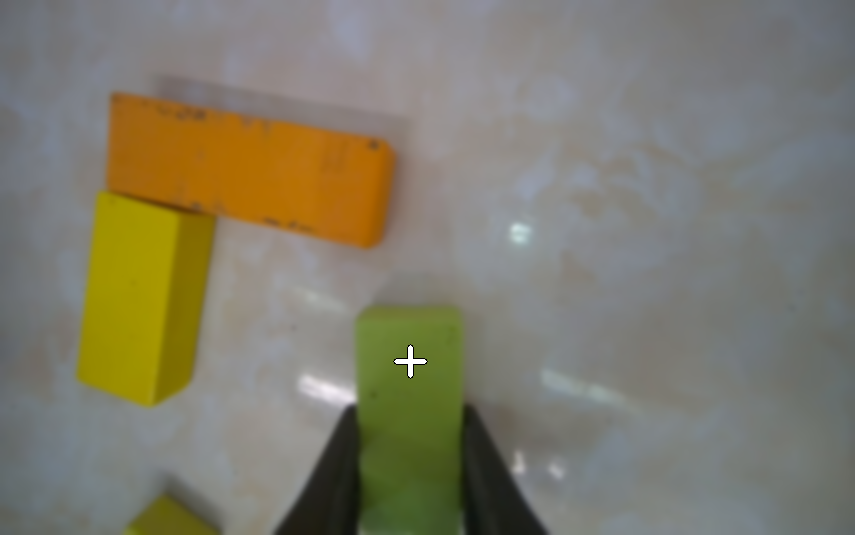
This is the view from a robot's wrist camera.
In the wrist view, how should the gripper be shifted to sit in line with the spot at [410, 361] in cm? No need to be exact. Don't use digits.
zero centimetres left; three centimetres up
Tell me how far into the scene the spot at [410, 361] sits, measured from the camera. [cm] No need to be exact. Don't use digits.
eight centimetres
